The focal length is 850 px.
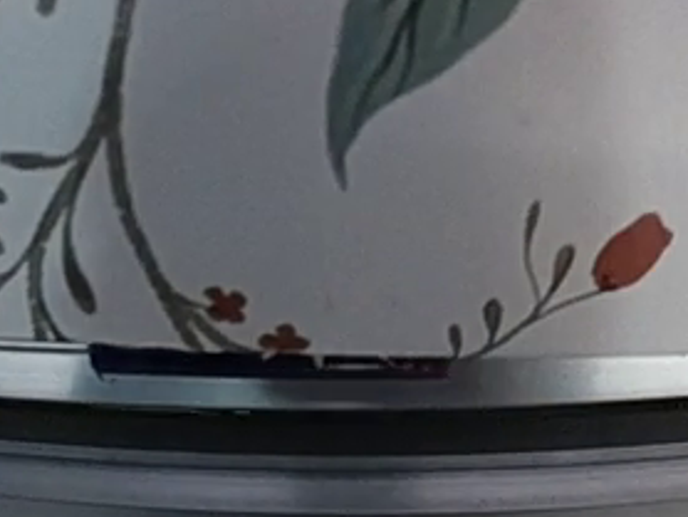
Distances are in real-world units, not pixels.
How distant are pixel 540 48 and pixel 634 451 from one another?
0.216 feet

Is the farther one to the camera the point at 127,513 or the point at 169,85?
the point at 127,513

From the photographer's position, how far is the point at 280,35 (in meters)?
0.066

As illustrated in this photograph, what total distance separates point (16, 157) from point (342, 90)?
30 millimetres

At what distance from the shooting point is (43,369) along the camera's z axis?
4.03 inches

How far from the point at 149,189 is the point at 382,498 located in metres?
0.054

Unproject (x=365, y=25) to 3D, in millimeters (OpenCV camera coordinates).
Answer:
(2, -18, 66)

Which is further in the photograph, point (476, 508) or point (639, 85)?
point (476, 508)

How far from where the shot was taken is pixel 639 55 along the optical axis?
0.218ft

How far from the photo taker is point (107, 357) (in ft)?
0.282

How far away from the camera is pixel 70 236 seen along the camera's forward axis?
0.248 ft

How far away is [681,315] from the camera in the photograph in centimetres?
8.0

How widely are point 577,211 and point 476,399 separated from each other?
3.6 cm

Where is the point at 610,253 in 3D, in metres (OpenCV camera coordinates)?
(0.025, 0.000, 0.076)

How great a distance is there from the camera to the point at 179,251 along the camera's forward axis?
7.6 centimetres

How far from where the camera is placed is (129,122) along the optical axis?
0.070 m

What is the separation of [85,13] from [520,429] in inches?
3.01

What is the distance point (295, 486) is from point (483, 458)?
0.025 metres

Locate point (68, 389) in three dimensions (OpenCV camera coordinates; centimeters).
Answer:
(-3.6, 1.7, 10.5)

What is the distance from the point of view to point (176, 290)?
7.9cm

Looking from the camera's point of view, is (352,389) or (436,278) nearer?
(436,278)
